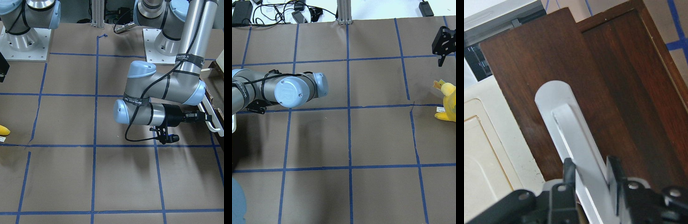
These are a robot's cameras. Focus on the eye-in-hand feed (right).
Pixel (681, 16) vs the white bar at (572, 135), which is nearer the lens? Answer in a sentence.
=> In this photo, of pixel (681, 16) and the white bar at (572, 135), the one closer to the camera is the white bar at (572, 135).
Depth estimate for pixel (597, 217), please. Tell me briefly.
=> Pixel (597, 217) sits 151 mm from the camera.
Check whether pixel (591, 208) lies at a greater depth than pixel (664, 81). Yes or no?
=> no
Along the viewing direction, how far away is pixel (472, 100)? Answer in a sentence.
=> From the viewpoint of this photo, pixel (472, 100) is 252 mm away.
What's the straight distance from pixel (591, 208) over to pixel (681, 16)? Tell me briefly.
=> Going straight from pixel (591, 208) to pixel (681, 16) covers 211 mm.
